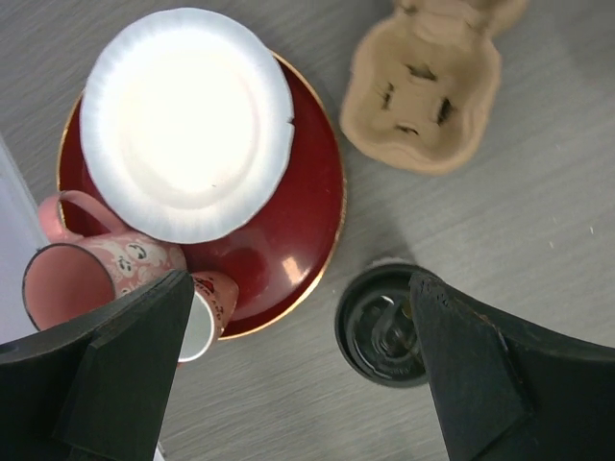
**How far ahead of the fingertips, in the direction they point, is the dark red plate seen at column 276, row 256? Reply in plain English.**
Depth-wise, along the approach, the dark red plate seen at column 276, row 256 lies in front of the fingers by 5.7 in.

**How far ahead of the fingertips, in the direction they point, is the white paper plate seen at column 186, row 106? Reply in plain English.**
Depth-wise, along the approach, the white paper plate seen at column 186, row 106 lies in front of the fingers by 9.8 in.

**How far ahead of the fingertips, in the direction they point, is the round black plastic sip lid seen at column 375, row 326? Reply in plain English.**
Depth-wise, along the approach, the round black plastic sip lid seen at column 375, row 326 lies in front of the fingers by 1.2 in.

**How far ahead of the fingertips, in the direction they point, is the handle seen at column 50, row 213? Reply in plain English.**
Depth-wise, along the approach, the handle seen at column 50, row 213 lies in front of the fingers by 4.8 in.

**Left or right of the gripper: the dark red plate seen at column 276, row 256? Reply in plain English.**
In the photo, the dark red plate seen at column 276, row 256 is found to the left of the gripper.

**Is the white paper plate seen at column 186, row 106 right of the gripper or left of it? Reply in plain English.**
Measured against the claw, the white paper plate seen at column 186, row 106 lies left.

